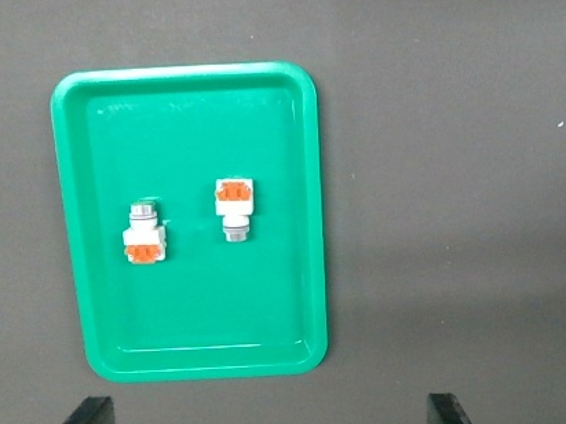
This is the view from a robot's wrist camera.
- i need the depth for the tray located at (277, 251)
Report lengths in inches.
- It's roughly 23.1in from the lens.
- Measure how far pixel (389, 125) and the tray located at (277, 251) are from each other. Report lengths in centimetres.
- Roughly 18.0cm in a straight line.
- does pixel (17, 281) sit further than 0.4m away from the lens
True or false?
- true
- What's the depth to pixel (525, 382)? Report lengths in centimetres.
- Pixel (525, 382) sits about 60.8cm away.
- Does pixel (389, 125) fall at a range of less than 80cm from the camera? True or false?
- true
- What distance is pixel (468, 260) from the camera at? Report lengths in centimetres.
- It's about 58.4cm away.
